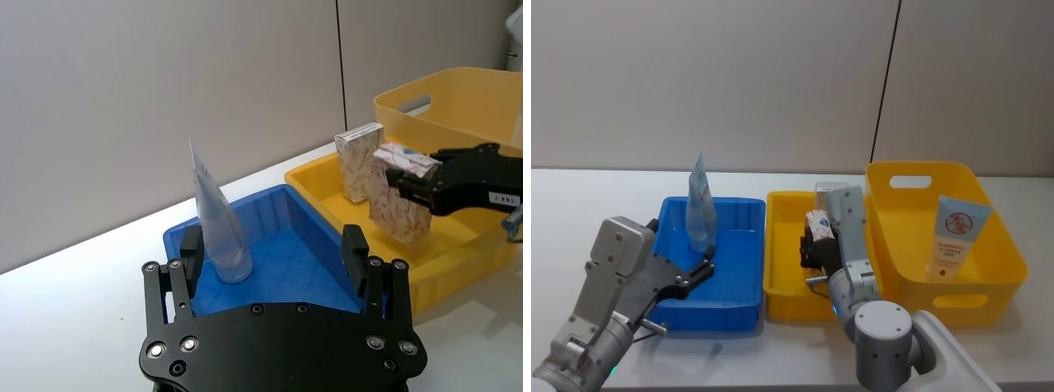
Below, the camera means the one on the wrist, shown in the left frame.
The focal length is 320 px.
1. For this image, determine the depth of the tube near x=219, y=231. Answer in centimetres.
35.2 cm.
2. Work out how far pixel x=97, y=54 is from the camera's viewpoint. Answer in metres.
0.453 m.
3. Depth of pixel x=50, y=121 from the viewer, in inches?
18.5 in.
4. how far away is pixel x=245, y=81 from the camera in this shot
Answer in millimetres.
553 mm.
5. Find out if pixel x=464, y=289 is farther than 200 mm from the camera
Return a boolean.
True
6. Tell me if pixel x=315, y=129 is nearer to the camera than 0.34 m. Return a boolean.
False
